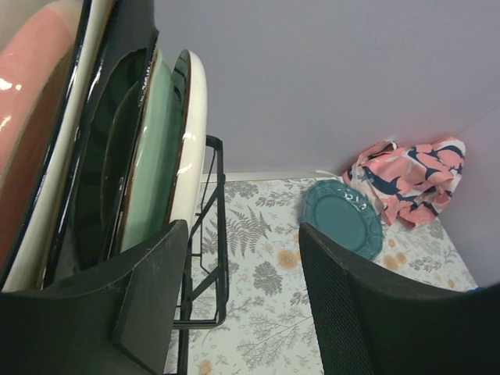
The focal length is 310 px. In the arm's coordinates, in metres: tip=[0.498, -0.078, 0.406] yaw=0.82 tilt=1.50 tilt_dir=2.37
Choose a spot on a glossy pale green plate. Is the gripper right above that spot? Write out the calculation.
Glossy pale green plate: pixel (153, 171)
Spot straight below the gripper: (150, 345)
Gap right in the image ≈ -0.045 m
Gap up in the image ≈ 0.026 m
Image right, in the arm's axes = (cos(yaw), sin(yaw)) = (cos(0.82), sin(0.82)) = (0.682, 0.731)
Image up, in the arm's axes = (-sin(yaw), cos(yaw)) = (-0.731, 0.682)
Move = gap right × image right + gap up × image up = -0.045 × (0.682, 0.731) + 0.026 × (-0.731, 0.682) = (-0.050, -0.015) m
Target = tip + move = (0.498, -0.078) + (-0.050, -0.015) = (0.448, -0.093) m
Distance to move = √((-0.050)² + (-0.015)²) = 0.052 m
Lined up (within 0.02 m)? 0.052 ≥ 0.02, so no
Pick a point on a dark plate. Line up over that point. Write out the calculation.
Dark plate: pixel (101, 159)
Spot straight below the gripper: (150, 345)
Gap right in the image ≈ -0.067 m
Gap up in the image ≈ 0.014 m
Image right, in the arm's axes = (cos(yaw), sin(yaw)) = (cos(0.82), sin(0.82)) = (0.682, 0.731)
Image up, in the arm's axes = (-sin(yaw), cos(yaw)) = (-0.731, 0.682)
Move = gap right × image right + gap up × image up = -0.067 × (0.682, 0.731) + 0.014 × (-0.731, 0.682) = (-0.056, -0.039) m
Target = tip + move = (0.498, -0.078) + (-0.056, -0.039) = (0.442, -0.117) m
Distance to move = √((-0.056)² + (-0.039)²) = 0.068 m
Lined up already (within 0.02 m)? 0.068 ≥ 0.02, so no
